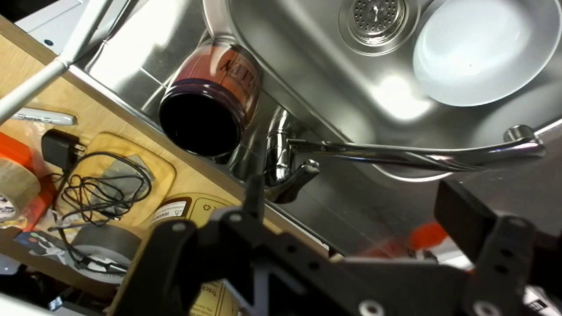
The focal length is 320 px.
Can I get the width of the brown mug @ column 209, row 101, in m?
0.09 metres
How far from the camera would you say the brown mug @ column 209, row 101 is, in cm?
31 centimetres
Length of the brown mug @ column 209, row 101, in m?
0.13 metres
